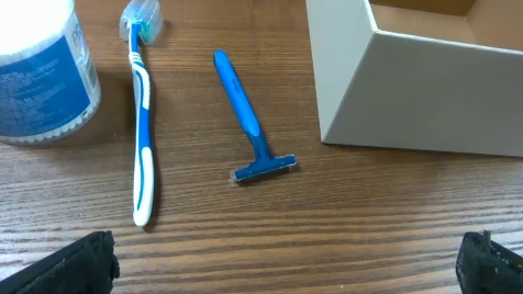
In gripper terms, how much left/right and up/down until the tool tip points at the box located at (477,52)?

0.106 meters to the right, then 0.021 meters up

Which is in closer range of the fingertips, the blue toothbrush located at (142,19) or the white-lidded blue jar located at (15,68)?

The white-lidded blue jar

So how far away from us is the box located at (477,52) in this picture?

0.198 meters

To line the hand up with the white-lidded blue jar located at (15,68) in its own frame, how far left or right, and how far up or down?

0.133 meters to the left, then 0.021 meters up

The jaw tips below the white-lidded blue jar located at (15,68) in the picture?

Yes

